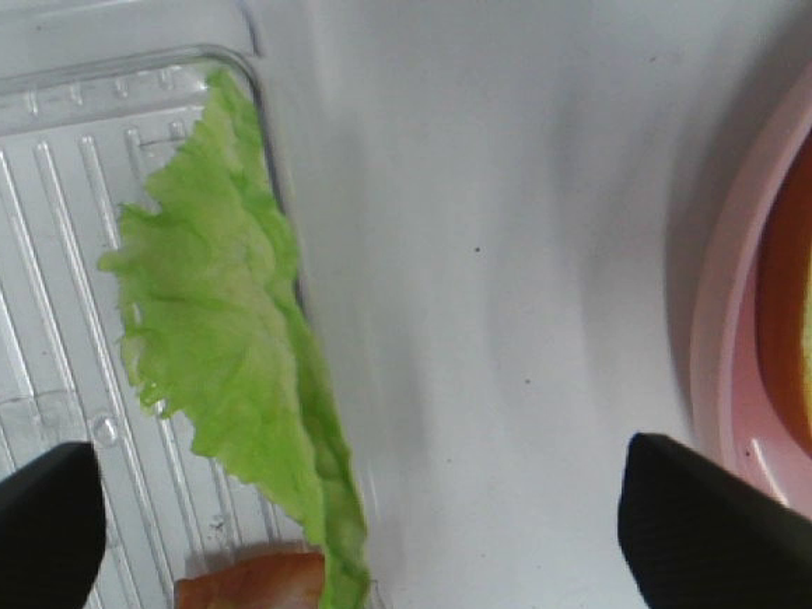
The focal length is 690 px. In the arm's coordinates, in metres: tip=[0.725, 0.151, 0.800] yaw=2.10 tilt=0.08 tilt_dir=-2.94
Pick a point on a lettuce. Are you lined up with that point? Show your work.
Lettuce: pixel (219, 346)
Where the gripper would land: (350, 352)
Offset right in the picture ≈ -0.033 m
Offset up in the picture ≈ 0.007 m
Picture right, in the arm's axes = (cos(yaw), sin(yaw)) = (cos(2.10), sin(2.10)) = (-0.505, 0.863)
Picture up, in the arm's axes = (-sin(yaw), cos(yaw)) = (-0.863, -0.505)
Move = offset right · picture right + offset up · picture up = -0.033 · (-0.505, 0.863) + 0.007 · (-0.863, -0.505) = (0.011, -0.032) m
Target = tip + move = (0.725, 0.151) + (0.011, -0.032) = (0.736, 0.119) m
Distance to move = √(0.011² + (-0.032)²) = 0.034 m
Lined up (within 0.02 m)? 0.034 ≥ 0.02, so no
